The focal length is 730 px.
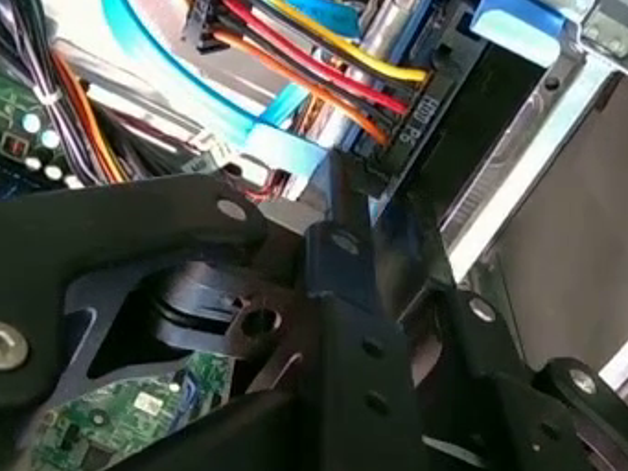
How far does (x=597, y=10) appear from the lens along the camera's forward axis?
139 mm

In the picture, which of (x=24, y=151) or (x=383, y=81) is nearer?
(x=383, y=81)

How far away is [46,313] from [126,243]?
18 millimetres

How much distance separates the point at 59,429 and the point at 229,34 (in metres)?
0.30

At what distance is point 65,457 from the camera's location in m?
0.40

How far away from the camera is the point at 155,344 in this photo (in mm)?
107

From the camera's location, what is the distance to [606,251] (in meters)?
0.23

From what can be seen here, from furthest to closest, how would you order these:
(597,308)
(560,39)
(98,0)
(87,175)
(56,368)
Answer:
(98,0), (87,175), (597,308), (560,39), (56,368)

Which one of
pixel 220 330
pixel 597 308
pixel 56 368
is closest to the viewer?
pixel 56 368

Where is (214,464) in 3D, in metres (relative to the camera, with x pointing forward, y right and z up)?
(0.075, -0.010, -0.024)

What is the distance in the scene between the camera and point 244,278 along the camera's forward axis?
0.11m

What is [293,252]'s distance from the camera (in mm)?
116

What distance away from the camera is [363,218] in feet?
0.42

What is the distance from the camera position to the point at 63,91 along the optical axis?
0.797ft

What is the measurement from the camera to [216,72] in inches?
12.01

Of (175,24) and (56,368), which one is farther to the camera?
(175,24)

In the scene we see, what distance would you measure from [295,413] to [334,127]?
3.48 inches

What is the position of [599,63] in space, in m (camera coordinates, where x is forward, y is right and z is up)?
(0.142, 0.056, 0.033)

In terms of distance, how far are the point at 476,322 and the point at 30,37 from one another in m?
0.18

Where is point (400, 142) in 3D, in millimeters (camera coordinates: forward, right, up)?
(150, 18, 19)

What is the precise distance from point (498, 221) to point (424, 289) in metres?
0.04

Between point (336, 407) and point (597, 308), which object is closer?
point (336, 407)

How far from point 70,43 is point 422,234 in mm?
221
